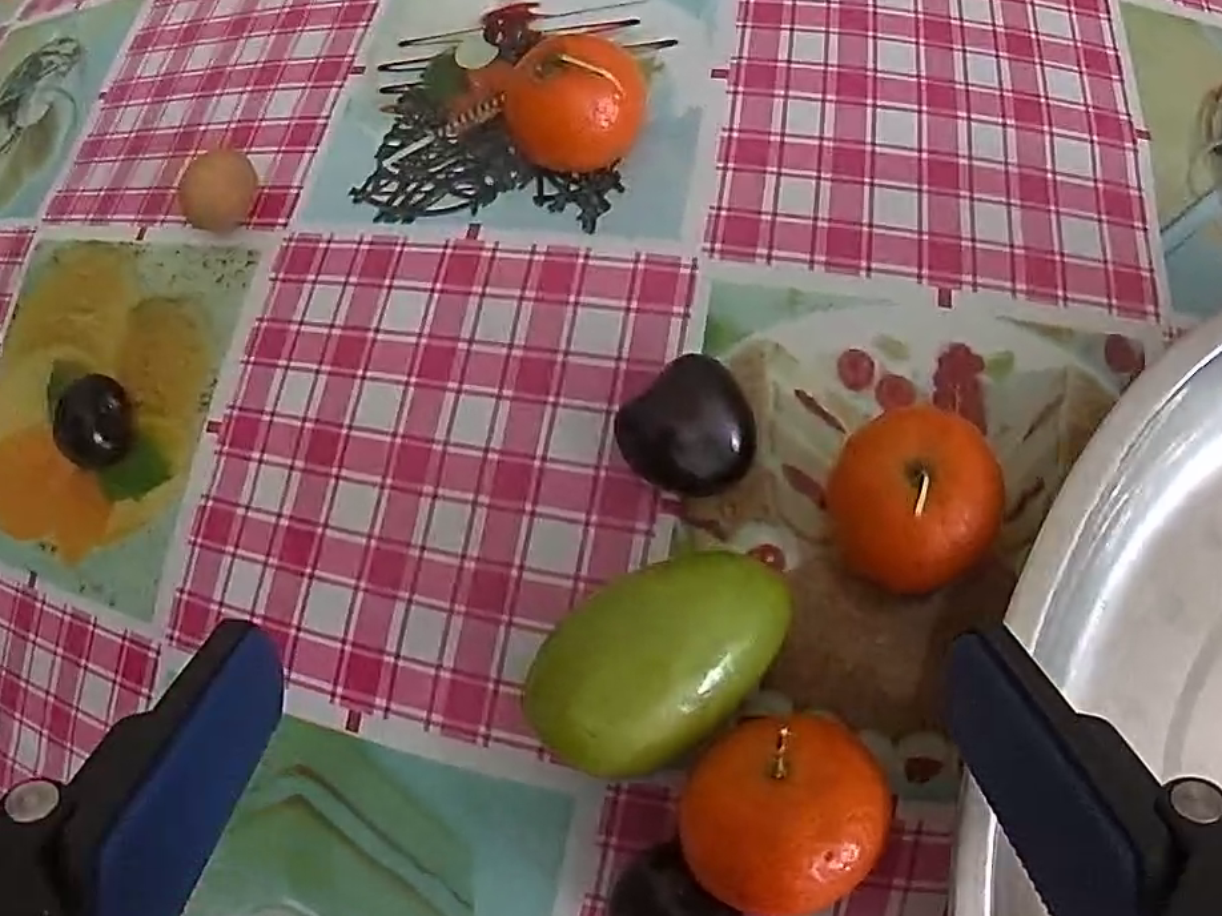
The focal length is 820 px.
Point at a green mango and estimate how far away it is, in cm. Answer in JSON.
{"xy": [656, 659], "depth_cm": 14.1}
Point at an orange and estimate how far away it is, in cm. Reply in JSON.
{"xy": [784, 815], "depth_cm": 12.6}
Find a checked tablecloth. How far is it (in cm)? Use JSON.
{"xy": [478, 336], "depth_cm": 20.3}
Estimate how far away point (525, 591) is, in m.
0.181
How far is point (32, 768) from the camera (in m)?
0.182
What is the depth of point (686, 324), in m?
0.196
